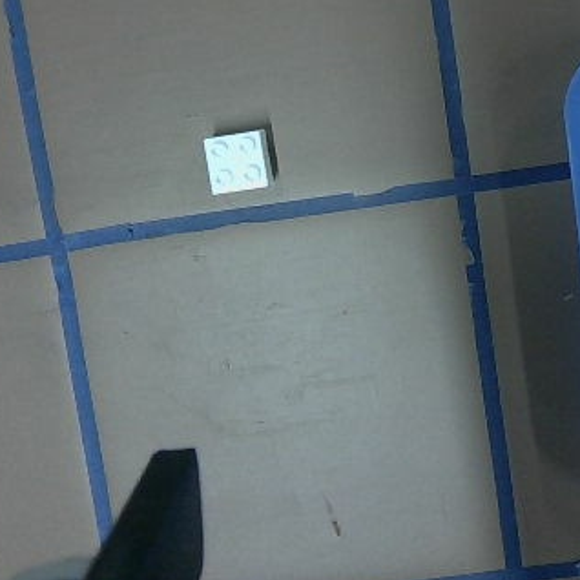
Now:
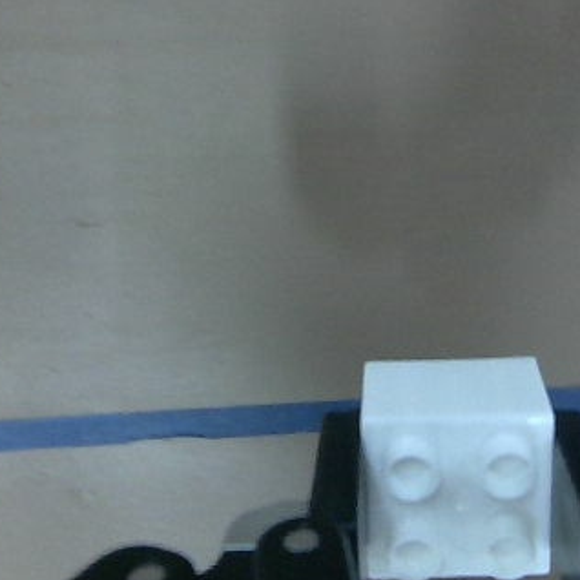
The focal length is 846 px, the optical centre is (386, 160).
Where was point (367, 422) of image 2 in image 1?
moved
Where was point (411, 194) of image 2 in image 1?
[341, 87]
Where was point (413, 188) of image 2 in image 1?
[342, 84]
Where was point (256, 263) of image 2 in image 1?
[272, 128]
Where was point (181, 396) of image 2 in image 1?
[242, 200]
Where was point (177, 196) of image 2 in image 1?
[233, 98]
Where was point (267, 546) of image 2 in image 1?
on the gripper
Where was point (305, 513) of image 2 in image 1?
on the gripper
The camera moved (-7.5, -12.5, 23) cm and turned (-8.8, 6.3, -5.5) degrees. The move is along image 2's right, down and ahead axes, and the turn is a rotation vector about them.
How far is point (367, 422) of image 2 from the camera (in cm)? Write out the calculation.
Match in image 1: it moved, so can't triangulate
Depth by eye ≈ 14.1 cm
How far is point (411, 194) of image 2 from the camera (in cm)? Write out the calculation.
Match in image 1: (341, 87)
Lens distortion: small
Without the rotation = (341, 87) rotated by (8.8, -6.3, 5.5) degrees = (258, -57)
Disparity in y = -57 - 194 = -251 px
Pixels from centre = -57 - 160 = -217 px
Depth = (focal length · move down - pixels from centre · move ahead) / disparity = (846 · (-12.5) - (-217) · 23) / (-251) = (-10575 - (-4991)) / (-251) = -5584 / (-251) = 22.2 cm
